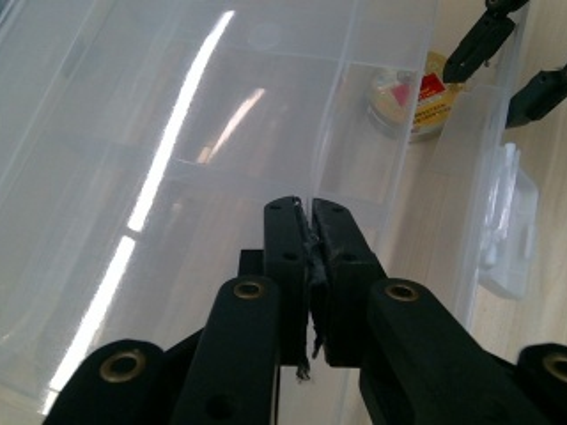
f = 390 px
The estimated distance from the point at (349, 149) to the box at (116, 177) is 7.6 in.
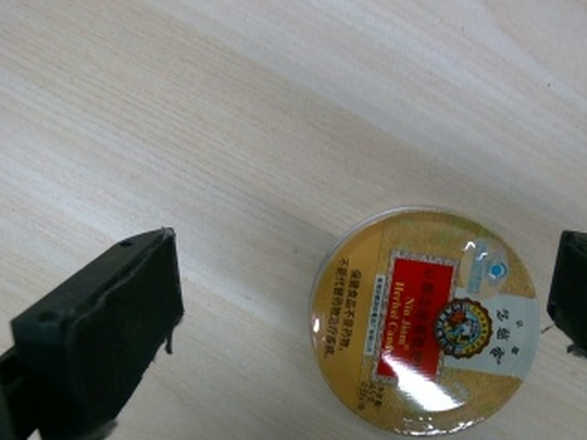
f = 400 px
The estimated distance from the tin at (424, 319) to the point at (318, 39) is 4.0 in.
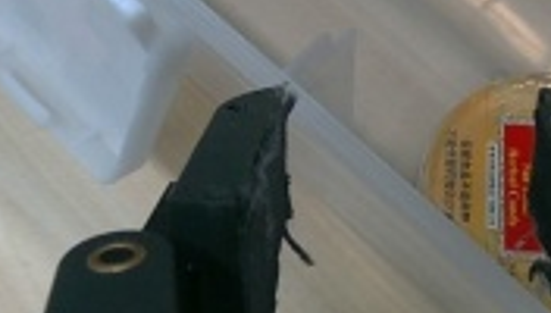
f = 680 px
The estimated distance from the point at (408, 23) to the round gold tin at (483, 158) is 2.5 in.
